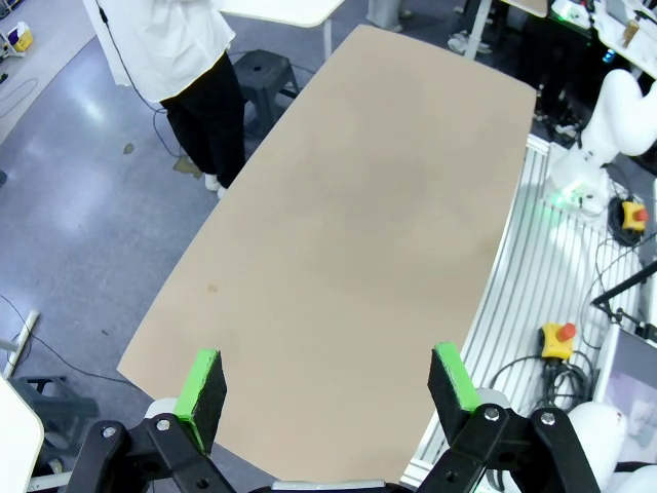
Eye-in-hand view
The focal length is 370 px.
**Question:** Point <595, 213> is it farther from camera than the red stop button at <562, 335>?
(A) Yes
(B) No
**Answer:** (A) Yes

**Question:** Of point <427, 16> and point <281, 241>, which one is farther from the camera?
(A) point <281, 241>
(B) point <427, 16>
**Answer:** (B) point <427, 16>

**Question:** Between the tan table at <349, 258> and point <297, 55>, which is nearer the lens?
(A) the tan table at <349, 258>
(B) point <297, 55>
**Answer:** (A) the tan table at <349, 258>

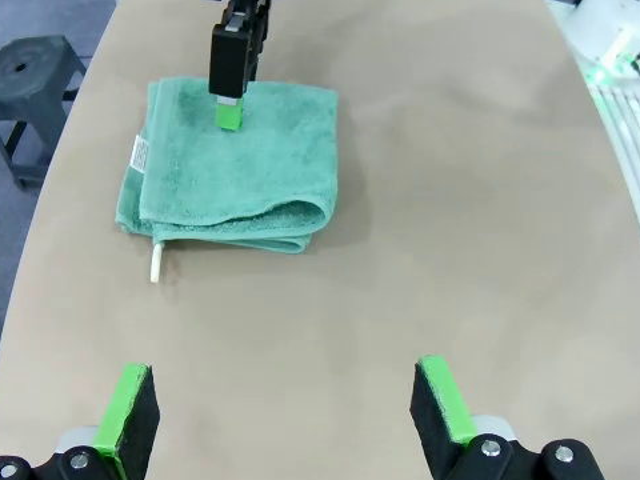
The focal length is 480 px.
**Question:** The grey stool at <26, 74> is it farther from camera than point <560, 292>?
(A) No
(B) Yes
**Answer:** (B) Yes

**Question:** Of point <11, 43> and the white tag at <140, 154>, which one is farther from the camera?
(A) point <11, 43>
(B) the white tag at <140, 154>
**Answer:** (A) point <11, 43>

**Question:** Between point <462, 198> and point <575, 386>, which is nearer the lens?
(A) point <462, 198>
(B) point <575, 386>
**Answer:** (B) point <575, 386>

